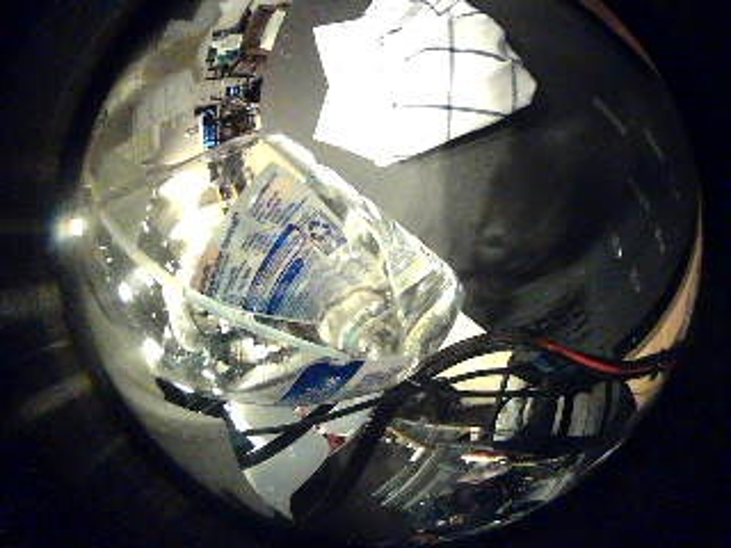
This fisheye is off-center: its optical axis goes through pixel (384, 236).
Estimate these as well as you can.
Q1. How far do you reckon the surface at (389,186) is from the surface at (519,229) (cm)? Number only.
A1. 18.0

Q2. Would you say the surface at (432,151) sits under 50cm away from the camera? Return a boolean.
A2. True

Q3. Need to know if the surface at (373,188) is further from the camera than the surface at (519,101). Return a boolean.
A3. True

Q4. i need the depth for the surface at (389,186)
Measure in cm. Number only.
A4. 24.7

Q5. Determine whether the surface at (362,115) or the surface at (519,229) is closer to the camera.
A5. surface at (519,229)

Q6. I need the actual distance from the surface at (519,101) to the surface at (373,188), not the on-screen one. Measure in cm. Number only.
A6. 22.0

